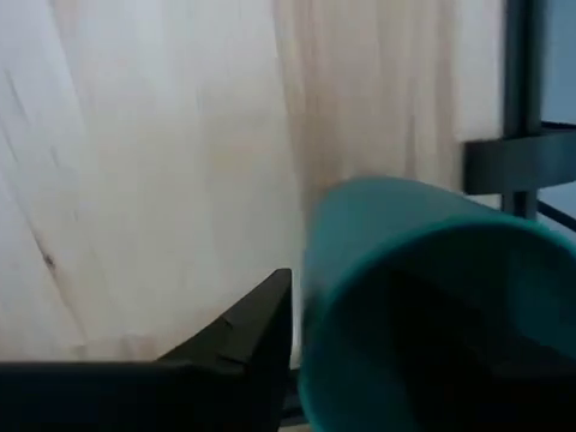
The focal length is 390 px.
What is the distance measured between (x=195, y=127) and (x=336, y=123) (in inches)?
2.59

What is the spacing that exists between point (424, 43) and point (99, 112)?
0.150m

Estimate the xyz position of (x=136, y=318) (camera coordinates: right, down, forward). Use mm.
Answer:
(-81, 55, 207)

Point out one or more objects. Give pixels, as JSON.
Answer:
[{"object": "small green bowl", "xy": [497, 268]}]

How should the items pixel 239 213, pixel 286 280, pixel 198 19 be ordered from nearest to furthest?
1. pixel 286 280
2. pixel 198 19
3. pixel 239 213

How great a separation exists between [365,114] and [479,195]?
0.238 ft

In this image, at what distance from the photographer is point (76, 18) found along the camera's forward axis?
163 millimetres

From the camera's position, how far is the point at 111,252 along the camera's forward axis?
0.195 m

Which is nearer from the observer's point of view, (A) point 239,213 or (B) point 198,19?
(B) point 198,19

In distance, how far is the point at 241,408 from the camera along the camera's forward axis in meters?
0.055

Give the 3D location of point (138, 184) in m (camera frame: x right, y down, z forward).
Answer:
(-0.071, -0.015, 0.186)

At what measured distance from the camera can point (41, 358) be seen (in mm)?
211

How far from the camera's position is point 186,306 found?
20.7 centimetres

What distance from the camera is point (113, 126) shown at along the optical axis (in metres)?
0.177

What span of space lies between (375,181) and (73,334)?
0.578ft

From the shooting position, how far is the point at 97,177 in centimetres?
18.3

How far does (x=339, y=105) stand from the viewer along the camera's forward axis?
0.594 feet

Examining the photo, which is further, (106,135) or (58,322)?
(58,322)
